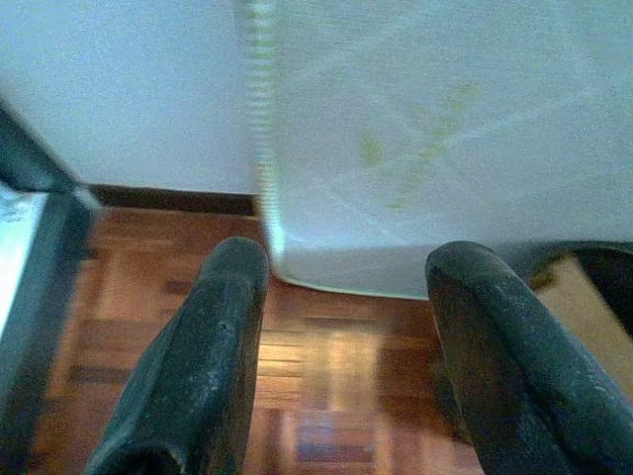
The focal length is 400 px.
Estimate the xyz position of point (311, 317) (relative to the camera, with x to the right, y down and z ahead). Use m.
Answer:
(-0.016, 0.142, 0.721)

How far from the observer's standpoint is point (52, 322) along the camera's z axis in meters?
0.656

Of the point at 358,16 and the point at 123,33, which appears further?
the point at 123,33

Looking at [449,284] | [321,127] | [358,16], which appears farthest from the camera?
[321,127]

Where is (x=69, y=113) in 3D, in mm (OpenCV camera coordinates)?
(-317, -157, 507)

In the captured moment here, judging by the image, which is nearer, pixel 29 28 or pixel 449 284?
pixel 449 284

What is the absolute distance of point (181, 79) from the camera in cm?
43.5

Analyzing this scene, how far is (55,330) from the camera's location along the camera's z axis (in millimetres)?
666

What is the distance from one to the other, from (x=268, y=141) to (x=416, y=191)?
147 mm

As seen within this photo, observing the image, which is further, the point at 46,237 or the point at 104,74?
the point at 46,237

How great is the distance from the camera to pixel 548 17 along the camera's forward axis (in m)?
0.194

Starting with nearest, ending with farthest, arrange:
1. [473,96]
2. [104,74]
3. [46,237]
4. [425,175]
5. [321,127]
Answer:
[473,96]
[321,127]
[425,175]
[104,74]
[46,237]

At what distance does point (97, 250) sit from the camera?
0.754 metres

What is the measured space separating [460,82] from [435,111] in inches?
1.08

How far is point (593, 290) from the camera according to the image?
519 millimetres

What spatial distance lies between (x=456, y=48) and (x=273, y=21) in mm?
97

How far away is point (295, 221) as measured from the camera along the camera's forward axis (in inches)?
17.32

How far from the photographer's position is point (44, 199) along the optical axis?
0.654 meters

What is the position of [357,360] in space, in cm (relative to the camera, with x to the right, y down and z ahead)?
(6.5, 21.4, 70.1)

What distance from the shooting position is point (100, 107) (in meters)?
0.490

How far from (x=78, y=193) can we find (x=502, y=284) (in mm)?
793

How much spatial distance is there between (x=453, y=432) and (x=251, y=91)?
25.77 inches

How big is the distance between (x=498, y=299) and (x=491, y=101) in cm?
21.8
